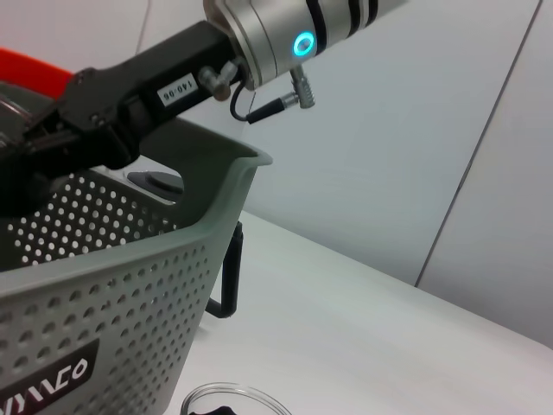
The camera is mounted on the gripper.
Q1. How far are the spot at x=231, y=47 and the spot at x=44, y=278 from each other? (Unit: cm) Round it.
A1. 20 cm

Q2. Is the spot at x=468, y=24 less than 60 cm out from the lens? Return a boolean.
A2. false

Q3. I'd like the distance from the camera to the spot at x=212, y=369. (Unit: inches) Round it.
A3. 18 in

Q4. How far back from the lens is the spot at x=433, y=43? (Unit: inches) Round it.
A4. 34 in

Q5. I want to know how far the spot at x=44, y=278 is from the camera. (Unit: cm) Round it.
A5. 17 cm

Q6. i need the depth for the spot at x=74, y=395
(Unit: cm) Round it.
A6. 22 cm

